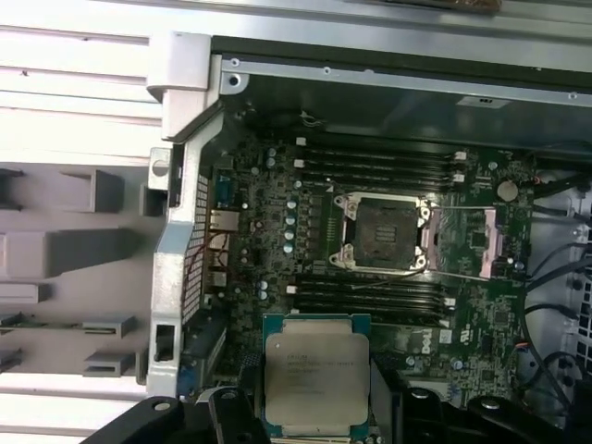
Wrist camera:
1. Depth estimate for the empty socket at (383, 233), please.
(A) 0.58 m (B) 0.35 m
B
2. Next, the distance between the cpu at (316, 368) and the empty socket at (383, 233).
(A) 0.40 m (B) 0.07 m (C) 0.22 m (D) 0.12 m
C
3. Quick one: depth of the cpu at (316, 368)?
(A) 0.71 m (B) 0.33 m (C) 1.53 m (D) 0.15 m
D
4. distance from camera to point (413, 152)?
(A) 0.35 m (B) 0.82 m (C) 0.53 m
A
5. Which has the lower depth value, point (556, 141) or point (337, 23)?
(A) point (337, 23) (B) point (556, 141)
B
